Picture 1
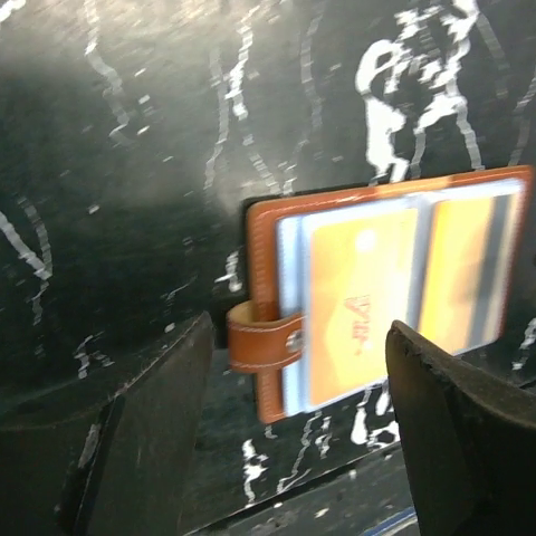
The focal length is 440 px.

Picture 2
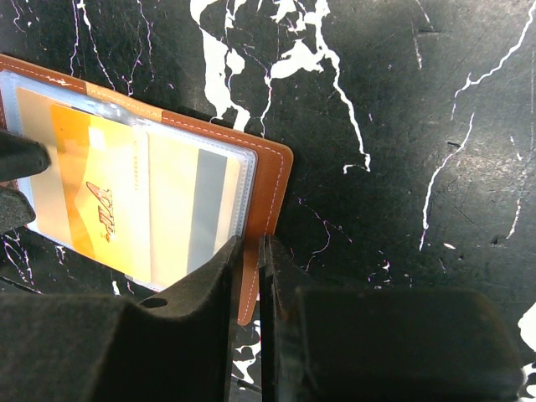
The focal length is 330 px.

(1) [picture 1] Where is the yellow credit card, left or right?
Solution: right
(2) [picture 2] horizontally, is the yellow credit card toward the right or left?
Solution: left
